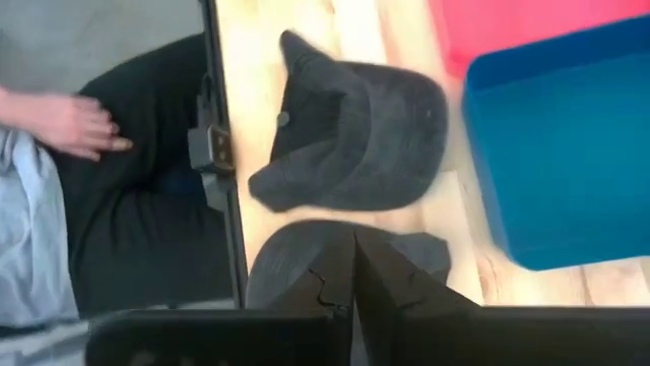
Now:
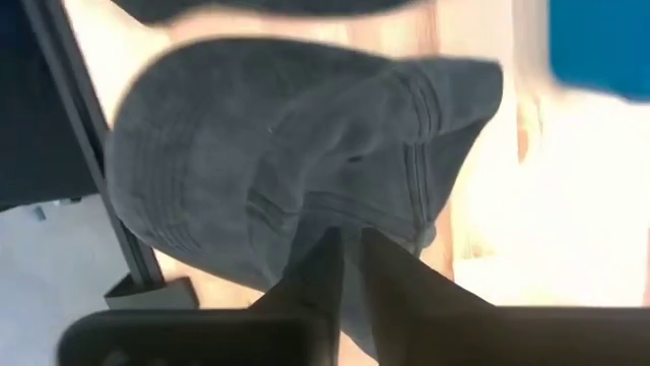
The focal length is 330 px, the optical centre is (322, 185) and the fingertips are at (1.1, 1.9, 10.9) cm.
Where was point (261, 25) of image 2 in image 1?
[328, 214]
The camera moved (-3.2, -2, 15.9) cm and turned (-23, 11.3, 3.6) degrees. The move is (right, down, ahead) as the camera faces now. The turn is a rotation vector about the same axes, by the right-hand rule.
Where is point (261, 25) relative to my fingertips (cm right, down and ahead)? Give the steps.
Match in image 1: (328, 214)
Lens distortion: small
With the camera's turn undone = (328, 214) rotated by (23, -11.3, -3.6) degrees = (258, 79)
Shift in y = 79 - 25 = 54 px
Pixels from centre = 79 - 185 = -106 px
Depth = (focal length * move down - pixels from centre * move ahead) / shift = (330 * (-2) - (-106) * 15.9) / 54 = (-660 - (-1685.4)) / 54 = 1025.4 / 54 = 19.0 cm
Right of the camera = (x - centre x) * depth / focal length = (261 - 322) * 19.0 / 330 = -3.5 cm
Down from the camera = (y - centre y) * depth / focal length = (25 - 185) * 19.0 / 330 = -9.2 cm
Offset = (right, down, depth) - fingertips = (-3.5, -9.2, 19.0) - (1.1, 1.9, 10.9) = (-4.6, -11.1, 8.1) cm
Would the fingertips close on that exact spot? no
